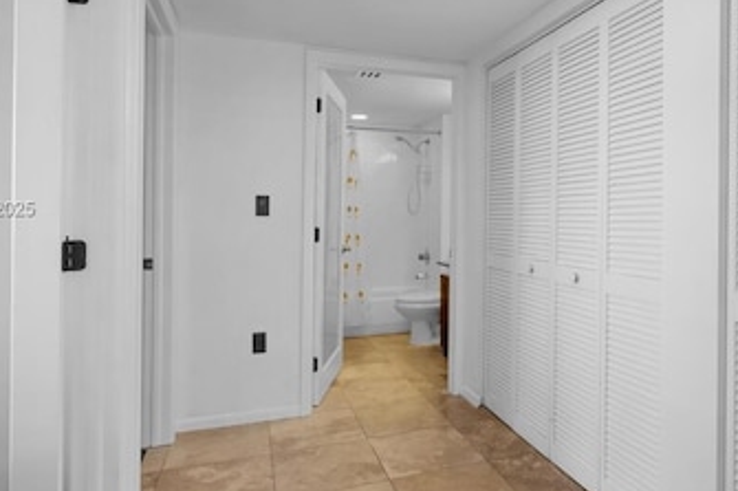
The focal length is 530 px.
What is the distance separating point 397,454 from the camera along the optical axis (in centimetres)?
267

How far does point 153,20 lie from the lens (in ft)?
8.50

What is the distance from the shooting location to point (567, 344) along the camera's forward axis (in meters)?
2.36

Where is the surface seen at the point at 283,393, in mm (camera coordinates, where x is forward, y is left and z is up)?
(3272, 442, -844)

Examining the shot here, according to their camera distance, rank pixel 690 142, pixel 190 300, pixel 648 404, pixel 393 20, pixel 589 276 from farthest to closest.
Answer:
pixel 190 300 → pixel 393 20 → pixel 589 276 → pixel 648 404 → pixel 690 142

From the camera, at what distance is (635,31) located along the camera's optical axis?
5.94ft

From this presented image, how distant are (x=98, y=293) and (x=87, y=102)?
1.90 feet

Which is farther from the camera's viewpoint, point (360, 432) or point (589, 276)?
point (360, 432)

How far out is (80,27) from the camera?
173cm

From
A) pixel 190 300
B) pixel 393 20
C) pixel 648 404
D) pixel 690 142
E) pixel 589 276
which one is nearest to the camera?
pixel 690 142

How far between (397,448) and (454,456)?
1.00 feet

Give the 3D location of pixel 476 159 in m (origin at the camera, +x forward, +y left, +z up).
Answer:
(3.19, -0.71, 0.55)

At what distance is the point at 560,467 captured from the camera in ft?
7.91

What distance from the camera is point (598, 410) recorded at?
2.12 metres

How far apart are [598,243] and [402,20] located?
4.95ft

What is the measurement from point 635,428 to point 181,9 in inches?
111

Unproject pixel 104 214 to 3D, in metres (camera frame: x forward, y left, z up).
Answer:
(1.77, 0.77, 0.11)

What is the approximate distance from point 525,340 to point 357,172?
3098 millimetres

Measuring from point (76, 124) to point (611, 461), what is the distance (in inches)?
88.9

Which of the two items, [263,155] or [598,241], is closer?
[598,241]

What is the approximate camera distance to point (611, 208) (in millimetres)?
1991

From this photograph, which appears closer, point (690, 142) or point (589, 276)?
point (690, 142)

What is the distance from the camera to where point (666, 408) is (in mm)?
1667
